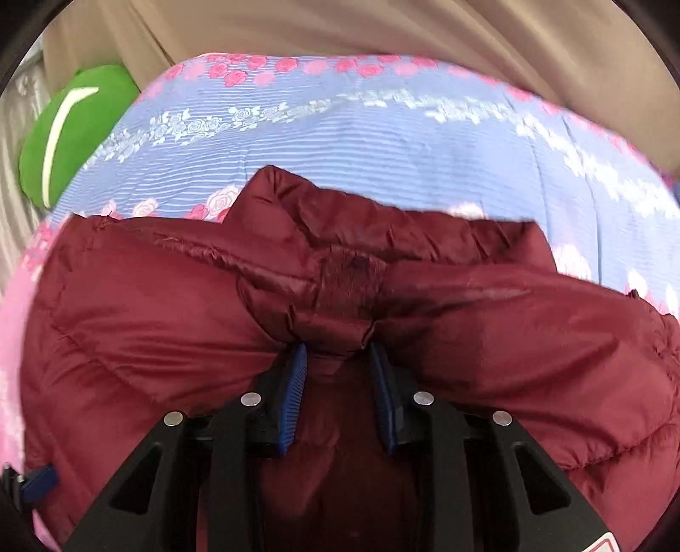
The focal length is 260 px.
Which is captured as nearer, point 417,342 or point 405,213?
point 417,342

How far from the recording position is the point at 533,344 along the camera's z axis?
8.0 cm

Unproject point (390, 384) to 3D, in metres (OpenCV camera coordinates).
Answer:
(0.017, 0.033, 0.082)

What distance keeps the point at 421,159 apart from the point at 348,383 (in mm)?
169

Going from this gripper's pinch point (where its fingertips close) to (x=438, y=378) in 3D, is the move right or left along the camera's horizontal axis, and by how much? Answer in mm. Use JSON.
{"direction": "right", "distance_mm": 36}

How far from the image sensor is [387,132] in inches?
7.59

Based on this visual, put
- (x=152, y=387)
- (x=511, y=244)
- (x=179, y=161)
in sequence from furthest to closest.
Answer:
(x=179, y=161), (x=511, y=244), (x=152, y=387)

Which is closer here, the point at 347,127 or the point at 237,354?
the point at 237,354

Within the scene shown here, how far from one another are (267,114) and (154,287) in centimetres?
26.2

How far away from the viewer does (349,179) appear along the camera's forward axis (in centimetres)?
18.5

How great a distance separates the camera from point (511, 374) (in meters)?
0.08

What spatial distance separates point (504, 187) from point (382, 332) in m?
0.15

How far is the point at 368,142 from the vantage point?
0.633ft

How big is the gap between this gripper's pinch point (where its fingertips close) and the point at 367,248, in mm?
58

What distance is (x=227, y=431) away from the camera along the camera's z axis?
0.189ft

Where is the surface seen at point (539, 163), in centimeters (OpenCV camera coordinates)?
(18.0, -11.1, 16.6)

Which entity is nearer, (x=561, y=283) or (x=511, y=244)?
(x=561, y=283)

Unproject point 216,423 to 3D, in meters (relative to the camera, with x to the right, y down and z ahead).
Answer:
(-0.034, 0.038, 0.060)

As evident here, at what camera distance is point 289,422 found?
0.07 meters

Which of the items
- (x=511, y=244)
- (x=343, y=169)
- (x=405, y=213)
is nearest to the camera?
(x=511, y=244)

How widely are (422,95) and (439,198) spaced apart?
148 millimetres

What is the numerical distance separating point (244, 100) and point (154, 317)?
1.067 feet

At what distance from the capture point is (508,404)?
76 millimetres

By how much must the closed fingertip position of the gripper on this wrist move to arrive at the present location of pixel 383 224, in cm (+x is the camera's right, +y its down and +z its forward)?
(2.3, -7.1, 1.4)

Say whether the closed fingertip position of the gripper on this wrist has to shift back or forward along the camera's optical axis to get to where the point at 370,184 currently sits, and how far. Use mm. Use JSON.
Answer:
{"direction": "forward", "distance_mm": 52}

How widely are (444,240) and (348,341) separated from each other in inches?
3.03

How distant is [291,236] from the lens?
134 millimetres
